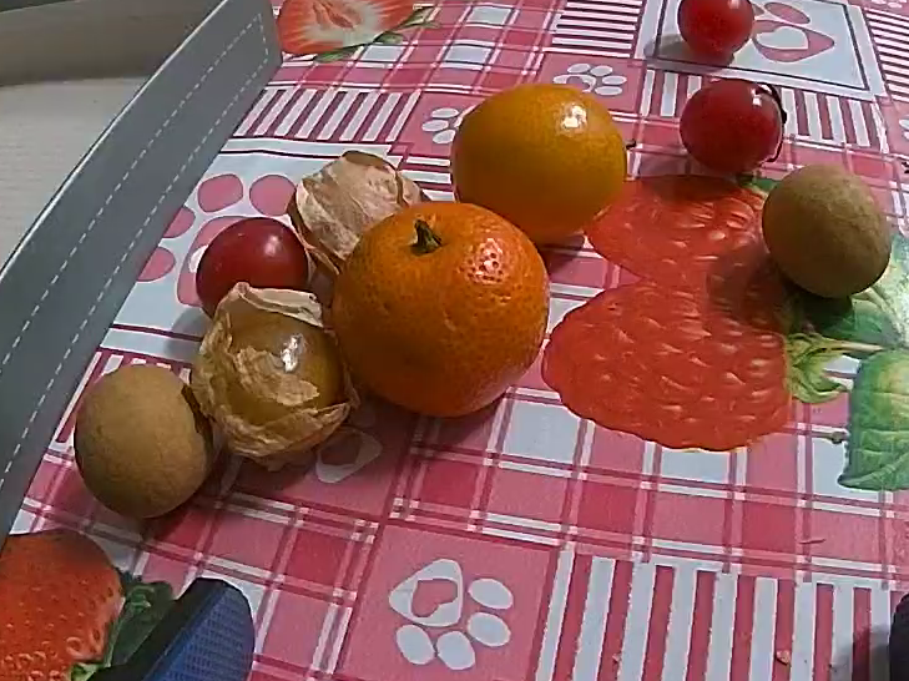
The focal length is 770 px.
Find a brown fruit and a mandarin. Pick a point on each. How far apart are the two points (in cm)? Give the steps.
Brown fruit: pixel (822, 221), depth ~ 14.0 cm
Mandarin: pixel (440, 299), depth ~ 11.8 cm
Gap across the image ~ 7.0 cm
Depth gap = 14.0 - 11.8 = 2.2 cm
Distance = sqrt(gap across the image**2 + depth gap**2) = sqrt(7.0**2 + 2.2**2) = 7.3 cm
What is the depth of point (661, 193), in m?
0.174
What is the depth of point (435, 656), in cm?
11.0
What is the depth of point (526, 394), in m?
0.139
